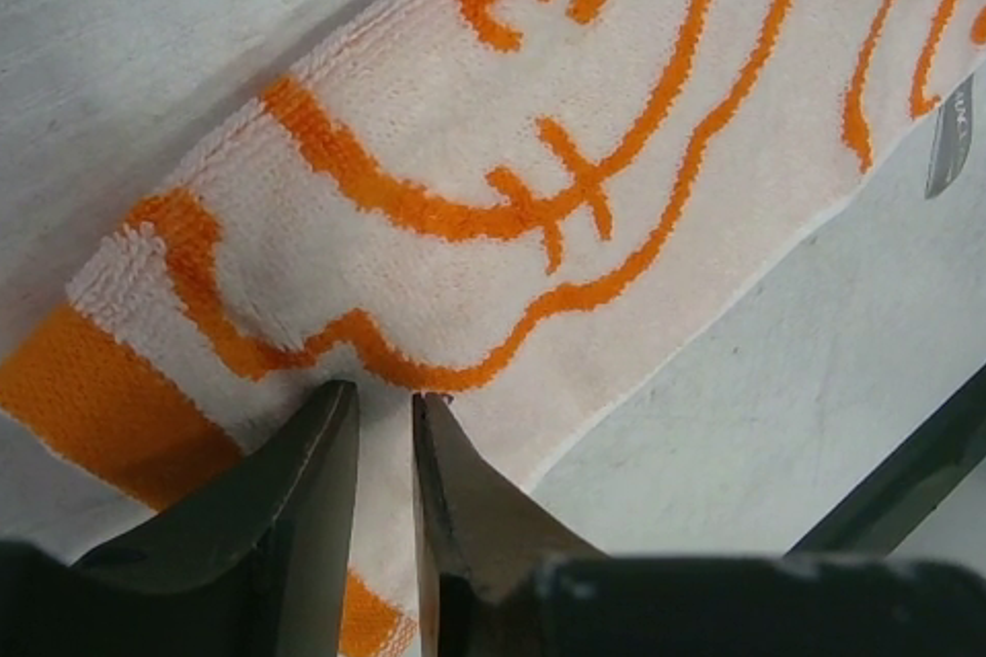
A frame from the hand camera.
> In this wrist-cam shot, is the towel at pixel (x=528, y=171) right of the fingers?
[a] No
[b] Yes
b
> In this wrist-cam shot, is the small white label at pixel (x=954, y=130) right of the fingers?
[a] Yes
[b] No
a
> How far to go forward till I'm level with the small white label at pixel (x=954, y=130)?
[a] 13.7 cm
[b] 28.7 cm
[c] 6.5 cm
a
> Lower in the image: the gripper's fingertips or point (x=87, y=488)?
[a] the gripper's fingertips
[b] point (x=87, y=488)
b
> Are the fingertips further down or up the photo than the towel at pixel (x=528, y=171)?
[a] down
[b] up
a
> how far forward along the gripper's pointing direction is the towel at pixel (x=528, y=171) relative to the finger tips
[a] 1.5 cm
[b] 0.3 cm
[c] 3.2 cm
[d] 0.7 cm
c
